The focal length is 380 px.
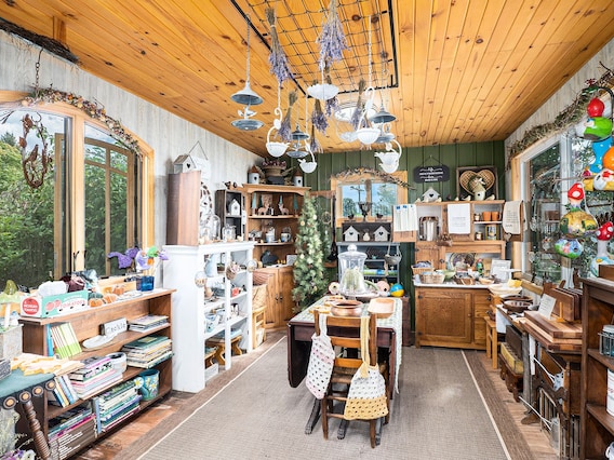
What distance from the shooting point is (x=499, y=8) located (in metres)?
2.13

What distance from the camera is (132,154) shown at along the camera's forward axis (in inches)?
142

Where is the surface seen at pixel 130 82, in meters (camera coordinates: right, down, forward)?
(-1.49, -1.25, 3.19)

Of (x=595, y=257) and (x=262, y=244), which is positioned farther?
(x=262, y=244)

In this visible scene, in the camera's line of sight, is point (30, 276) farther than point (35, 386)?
Yes

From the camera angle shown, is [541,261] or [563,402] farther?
[541,261]

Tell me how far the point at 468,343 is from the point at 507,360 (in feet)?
3.84

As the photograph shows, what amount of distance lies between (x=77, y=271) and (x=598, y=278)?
3380mm

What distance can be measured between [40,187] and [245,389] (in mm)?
2374

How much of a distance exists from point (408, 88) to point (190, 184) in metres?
2.25

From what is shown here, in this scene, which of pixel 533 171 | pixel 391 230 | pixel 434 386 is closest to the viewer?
pixel 434 386

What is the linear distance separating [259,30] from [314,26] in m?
0.34

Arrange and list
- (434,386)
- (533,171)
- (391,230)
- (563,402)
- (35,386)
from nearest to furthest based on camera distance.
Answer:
(35,386), (563,402), (434,386), (533,171), (391,230)

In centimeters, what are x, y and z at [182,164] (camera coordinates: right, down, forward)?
(-131, -69, 395)

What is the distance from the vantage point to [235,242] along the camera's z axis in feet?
14.4

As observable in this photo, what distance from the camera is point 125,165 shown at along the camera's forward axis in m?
3.53

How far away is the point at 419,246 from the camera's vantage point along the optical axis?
17.8 ft

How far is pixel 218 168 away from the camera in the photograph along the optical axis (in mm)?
5037

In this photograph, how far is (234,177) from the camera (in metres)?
5.47

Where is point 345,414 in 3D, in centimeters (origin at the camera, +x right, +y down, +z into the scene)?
(25, 120, 248)

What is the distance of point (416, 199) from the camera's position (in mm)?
5753

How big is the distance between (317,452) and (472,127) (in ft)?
13.4

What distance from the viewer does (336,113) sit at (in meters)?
2.90
